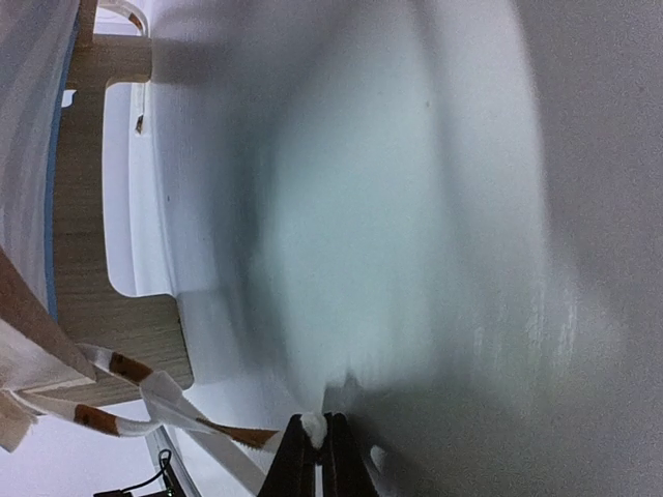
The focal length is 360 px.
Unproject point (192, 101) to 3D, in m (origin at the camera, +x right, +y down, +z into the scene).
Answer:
(-0.080, -0.090, 0.194)

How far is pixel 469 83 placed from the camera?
2.16 inches

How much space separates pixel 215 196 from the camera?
16.4 cm

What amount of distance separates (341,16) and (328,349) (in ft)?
0.30

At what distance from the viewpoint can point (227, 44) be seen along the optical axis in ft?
0.47

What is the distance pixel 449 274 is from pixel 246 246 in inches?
3.62

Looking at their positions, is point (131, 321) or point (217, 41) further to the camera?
point (131, 321)

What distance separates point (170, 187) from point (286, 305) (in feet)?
0.61

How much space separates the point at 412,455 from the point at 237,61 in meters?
0.15

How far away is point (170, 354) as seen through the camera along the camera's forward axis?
22.9cm

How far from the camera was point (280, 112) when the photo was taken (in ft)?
0.35

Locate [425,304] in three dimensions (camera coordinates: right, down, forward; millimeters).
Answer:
(20, 11, 68)

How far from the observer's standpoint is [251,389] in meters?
0.15

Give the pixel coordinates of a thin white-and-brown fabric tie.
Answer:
(155, 399)

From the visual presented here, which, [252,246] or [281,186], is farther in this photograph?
[252,246]

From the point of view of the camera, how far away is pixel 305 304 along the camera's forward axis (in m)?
0.10

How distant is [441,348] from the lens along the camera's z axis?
66 millimetres

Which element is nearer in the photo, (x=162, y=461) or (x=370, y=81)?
(x=370, y=81)
